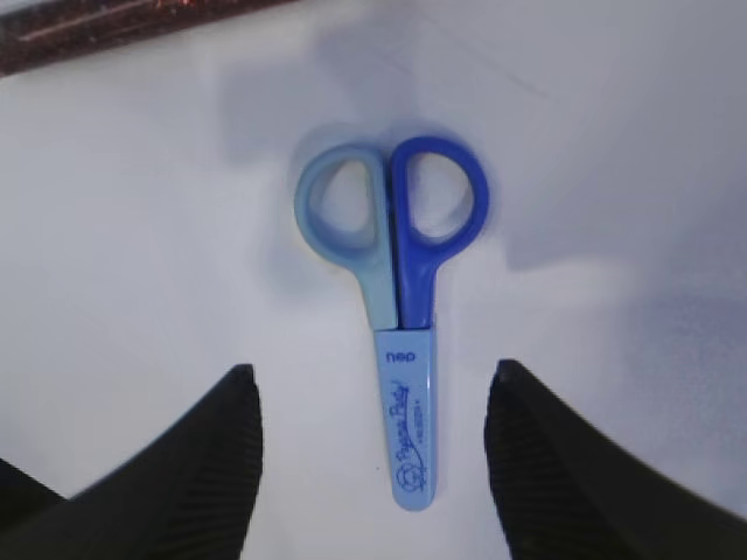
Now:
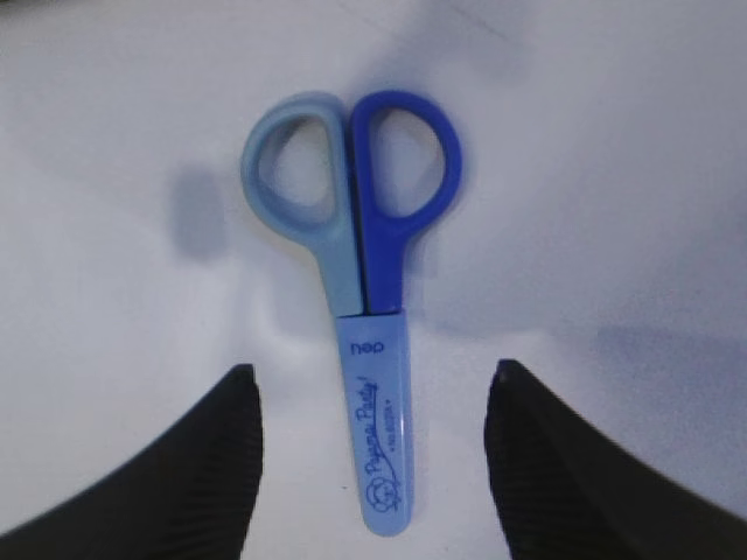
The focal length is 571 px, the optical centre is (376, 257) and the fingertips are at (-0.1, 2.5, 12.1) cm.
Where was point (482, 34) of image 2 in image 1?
[504, 76]
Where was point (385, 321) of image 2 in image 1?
[416, 335]
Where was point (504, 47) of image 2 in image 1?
[523, 88]
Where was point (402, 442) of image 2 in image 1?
[428, 436]
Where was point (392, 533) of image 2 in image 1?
[418, 508]
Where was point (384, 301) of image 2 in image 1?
[416, 317]
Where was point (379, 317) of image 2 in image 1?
[412, 332]
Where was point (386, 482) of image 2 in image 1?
[414, 467]
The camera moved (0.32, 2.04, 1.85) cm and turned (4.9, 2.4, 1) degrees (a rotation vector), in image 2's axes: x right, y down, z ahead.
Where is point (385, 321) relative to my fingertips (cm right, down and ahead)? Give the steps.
Same point in image 1: (416, 335)
Lens distortion: small
Without the rotation = (416, 335) rotated by (-4.9, -2.4, -1) degrees = (394, 385)
Shift in y = 385 - 321 = 64 px
Pixels from centre = 385 - 257 = 128 px
Depth = (focal length * move down - pixels from centre * move ahead) / shift = (571 * 2.04 - 128 * 1.85) / 64 = (1164.84 - 236.8) / 64 = 928.04 / 64 = 14.5 cm
Right of the camera = (x - centre x) * depth / focal length = (385 - 376) * 14.5 / 571 = 0.2 cm
Down from the camera = (y - centre y) * depth / focal length = (321 - 257) * 14.5 / 571 = 1.6 cm
From the fingertips = (right, down, depth) - fingertips = (0.2, 1.6, 14.5) - (-0.1, 2.5, 12.1) = (0.3, -0.9, 2.4) cm
Would closing now pinch that exact spot? no
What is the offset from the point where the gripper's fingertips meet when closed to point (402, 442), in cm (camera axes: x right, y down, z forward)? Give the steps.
Same point in image 1: (428, 436)
Lens distortion: small
Without the rotation = (428, 436) rotated by (-4.9, -2.4, -1) degrees = (409, 490)
Shift in y = 490 - 442 = 48 px
Pixels from centre = 490 - 257 = 233 px
Depth = (focal length * move down - pixels from centre * move ahead) / shift = (571 * 2.04 - 233 * 1.85) / 48 = (1164.84 - 431.05) / 48 = 733.79 / 48 = 15.3 cm
Right of the camera = (x - centre x) * depth / focal length = (402 - 376) * 15.3 / 571 = 0.7 cm
Down from the camera = (y - centre y) * depth / focal length = (442 - 257) * 15.3 / 571 = 5.0 cm
From the fingertips = (right, down, depth) - fingertips = (0.7, 5.0, 15.3) - (-0.1, 2.5, 12.1) = (0.8, 2.5, 3.2) cm
Would closing now pinch that exact spot? no
